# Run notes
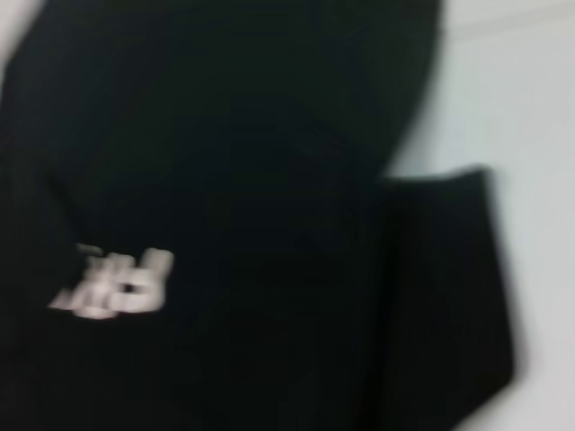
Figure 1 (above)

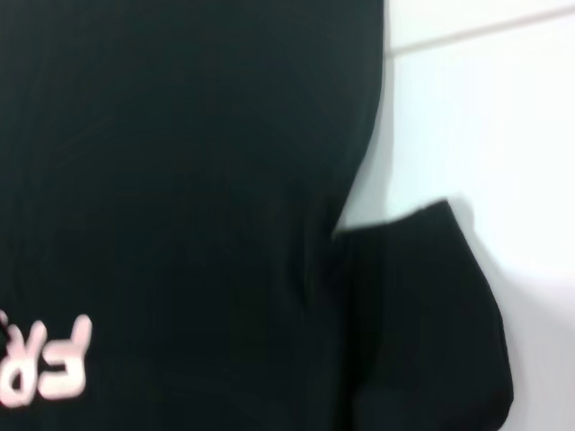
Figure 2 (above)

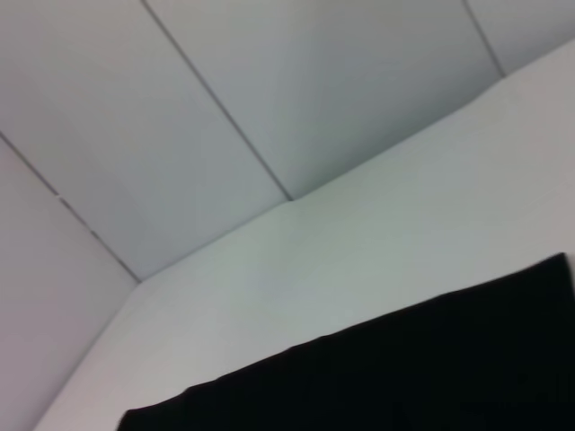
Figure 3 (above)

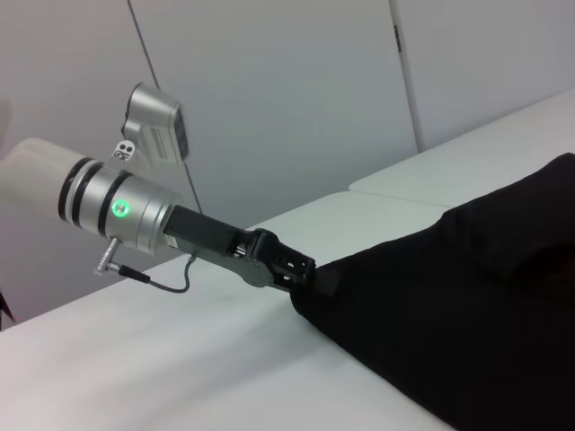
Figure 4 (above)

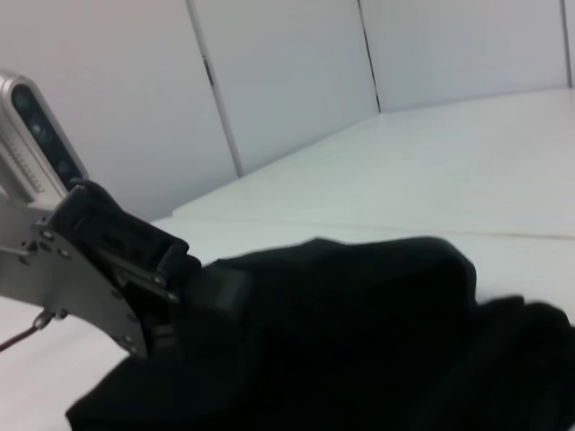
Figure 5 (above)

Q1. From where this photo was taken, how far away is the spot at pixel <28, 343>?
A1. 0.525 meters

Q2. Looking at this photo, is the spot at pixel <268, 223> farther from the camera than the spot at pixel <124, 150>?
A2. no

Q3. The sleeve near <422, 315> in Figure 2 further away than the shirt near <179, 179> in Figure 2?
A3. no

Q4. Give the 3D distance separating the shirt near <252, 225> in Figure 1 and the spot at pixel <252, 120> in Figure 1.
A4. 0.097 meters

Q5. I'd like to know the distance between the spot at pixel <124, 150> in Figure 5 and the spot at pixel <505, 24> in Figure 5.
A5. 0.691 meters

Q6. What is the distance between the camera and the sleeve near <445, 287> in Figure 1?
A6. 0.292 meters

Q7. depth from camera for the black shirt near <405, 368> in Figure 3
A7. 0.427 meters

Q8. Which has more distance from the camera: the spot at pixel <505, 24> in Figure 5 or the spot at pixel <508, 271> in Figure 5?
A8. the spot at pixel <505, 24> in Figure 5

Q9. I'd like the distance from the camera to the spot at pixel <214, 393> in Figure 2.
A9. 0.287 meters

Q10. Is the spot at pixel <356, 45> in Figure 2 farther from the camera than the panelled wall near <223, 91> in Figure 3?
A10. no

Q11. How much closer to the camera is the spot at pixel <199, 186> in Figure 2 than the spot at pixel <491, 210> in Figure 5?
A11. 0.180 meters

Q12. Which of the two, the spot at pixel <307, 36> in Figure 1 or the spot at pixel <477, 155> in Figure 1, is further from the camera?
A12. the spot at pixel <307, 36> in Figure 1

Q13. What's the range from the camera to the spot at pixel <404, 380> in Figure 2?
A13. 0.250 meters

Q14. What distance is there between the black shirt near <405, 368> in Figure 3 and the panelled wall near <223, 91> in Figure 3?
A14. 0.583 meters

